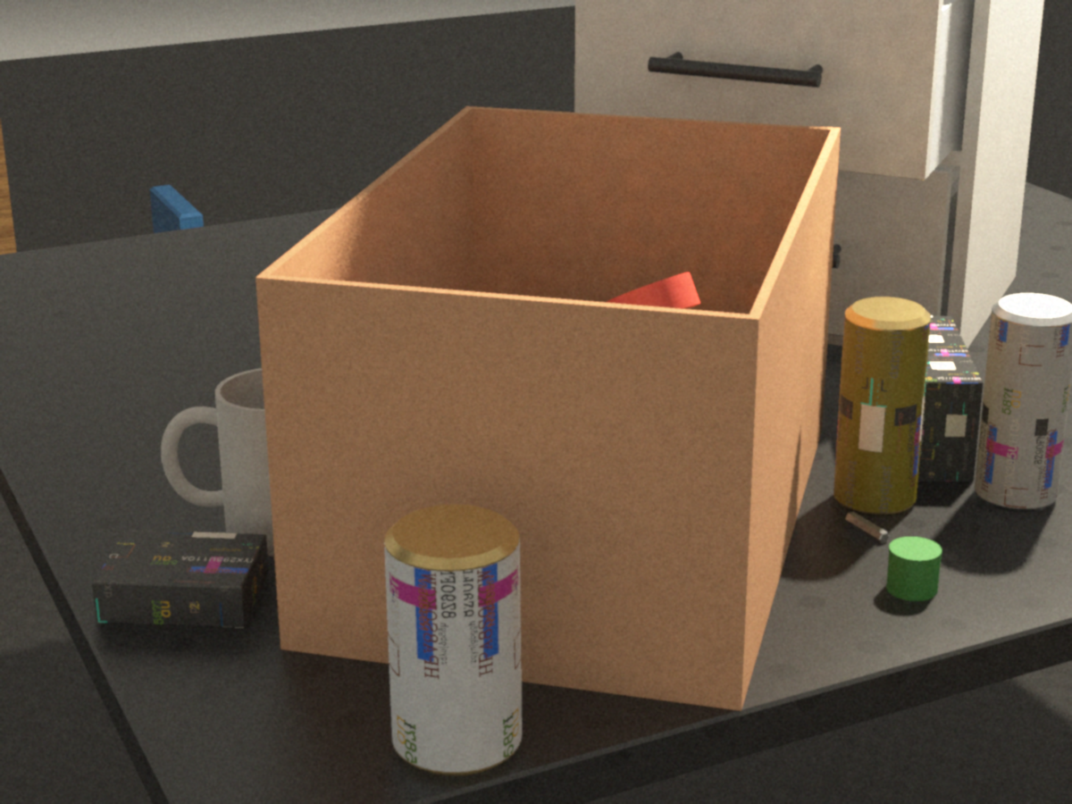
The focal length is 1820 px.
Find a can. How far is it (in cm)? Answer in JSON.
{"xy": [454, 638], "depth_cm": 87.4}
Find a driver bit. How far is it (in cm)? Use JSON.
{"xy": [867, 527], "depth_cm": 114.6}
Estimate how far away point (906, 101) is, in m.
1.269
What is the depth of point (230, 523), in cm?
113.6
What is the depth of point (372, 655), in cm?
101.0
